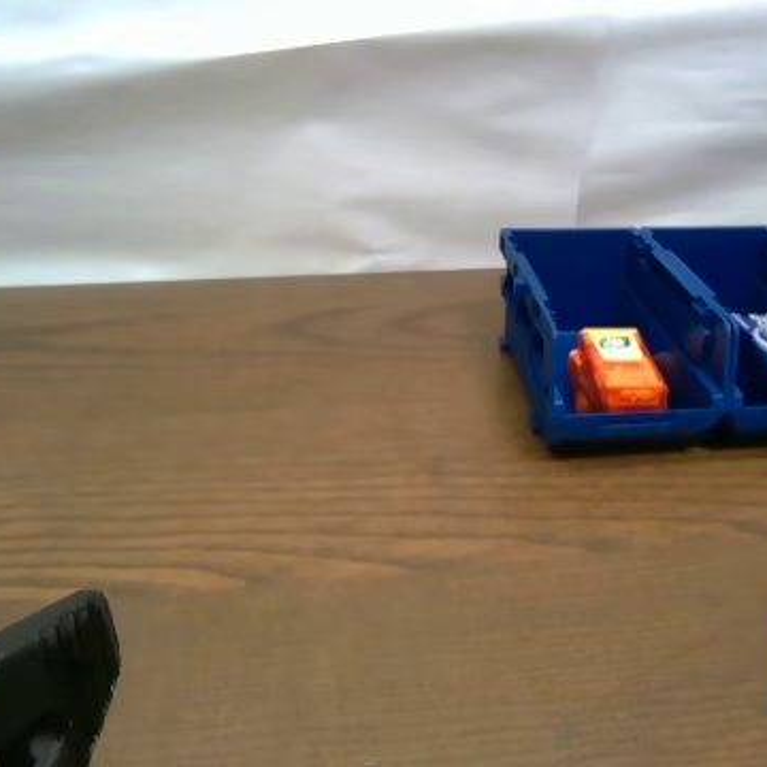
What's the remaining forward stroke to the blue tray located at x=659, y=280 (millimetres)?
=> 359 mm.
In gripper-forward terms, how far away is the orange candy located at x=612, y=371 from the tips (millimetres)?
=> 290 mm.
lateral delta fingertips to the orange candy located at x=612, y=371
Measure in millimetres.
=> Right by 82 mm.
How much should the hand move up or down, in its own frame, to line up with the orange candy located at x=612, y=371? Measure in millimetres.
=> Down by 94 mm.
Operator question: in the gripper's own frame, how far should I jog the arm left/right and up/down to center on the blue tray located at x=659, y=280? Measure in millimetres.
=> Right by 119 mm, down by 62 mm.
